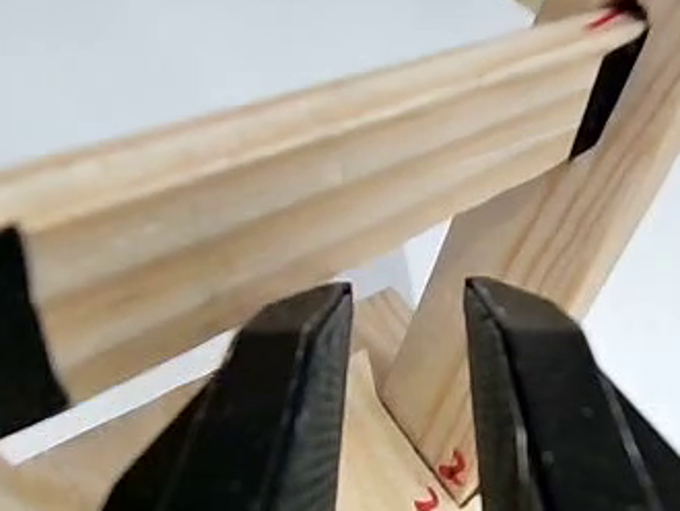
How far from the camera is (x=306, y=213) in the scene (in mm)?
87

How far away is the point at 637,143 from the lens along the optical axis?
121mm

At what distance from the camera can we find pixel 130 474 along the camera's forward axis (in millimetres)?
68

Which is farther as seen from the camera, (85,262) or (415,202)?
(415,202)

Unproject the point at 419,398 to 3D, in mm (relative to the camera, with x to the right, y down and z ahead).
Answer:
(24, 43, 185)

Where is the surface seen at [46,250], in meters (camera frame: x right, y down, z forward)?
(-0.030, -0.001, 0.068)

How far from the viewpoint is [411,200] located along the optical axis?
10.1 cm

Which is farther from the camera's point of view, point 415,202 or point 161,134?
point 415,202

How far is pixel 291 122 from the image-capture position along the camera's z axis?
0.080m

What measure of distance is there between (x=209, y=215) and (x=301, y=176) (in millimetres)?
13

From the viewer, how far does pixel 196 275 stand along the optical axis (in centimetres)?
8.1

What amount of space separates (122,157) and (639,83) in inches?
3.85

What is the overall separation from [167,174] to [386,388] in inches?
5.46

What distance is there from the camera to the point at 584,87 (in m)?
0.113

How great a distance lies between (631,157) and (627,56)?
20 millimetres

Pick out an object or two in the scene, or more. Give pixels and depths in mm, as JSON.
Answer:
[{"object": "crossbar", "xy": [264, 169], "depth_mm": 79}]

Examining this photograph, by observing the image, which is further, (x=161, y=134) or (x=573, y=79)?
(x=573, y=79)

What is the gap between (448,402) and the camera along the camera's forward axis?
17.6 cm
